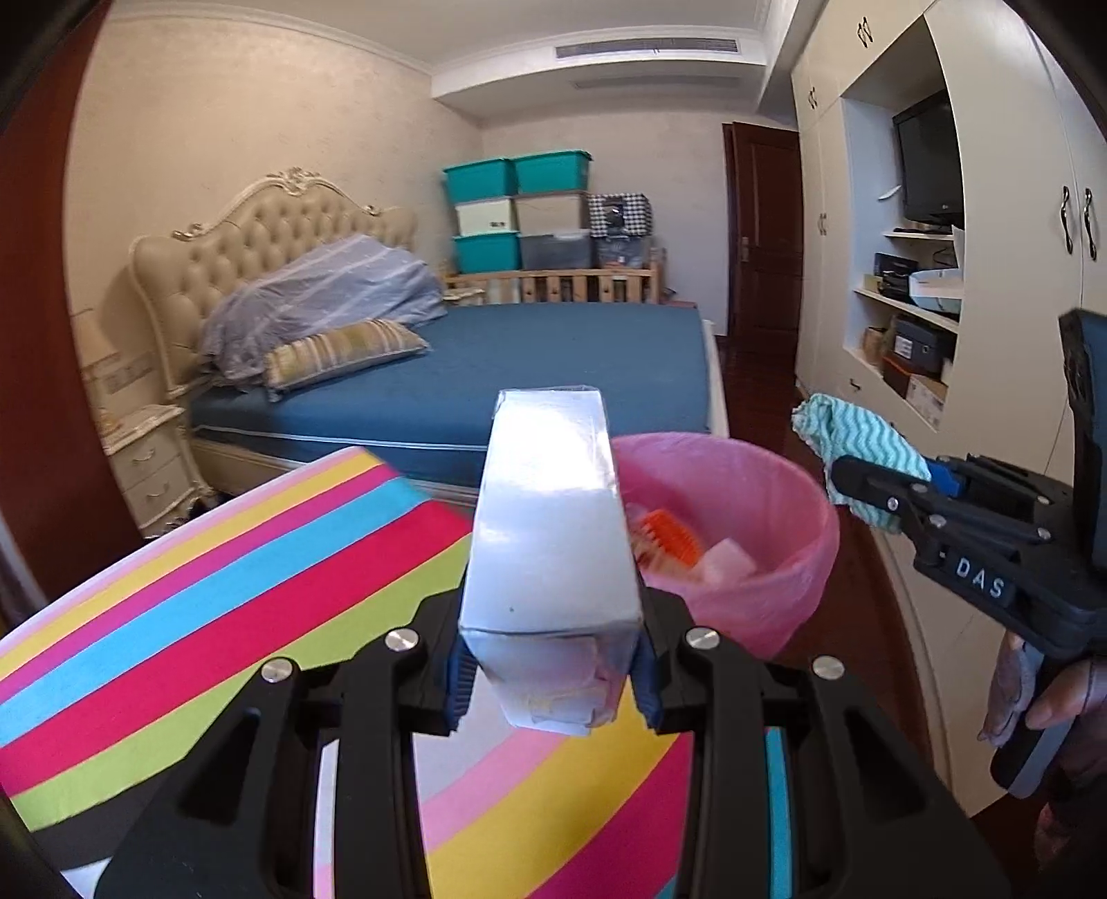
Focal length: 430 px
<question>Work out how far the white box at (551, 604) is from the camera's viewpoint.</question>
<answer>Estimated at 7.9 cm.</answer>
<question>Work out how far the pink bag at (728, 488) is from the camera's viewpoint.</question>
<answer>Estimated at 42.4 cm.</answer>
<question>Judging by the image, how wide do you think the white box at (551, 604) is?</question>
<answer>It measures about 3.5 cm.</answer>
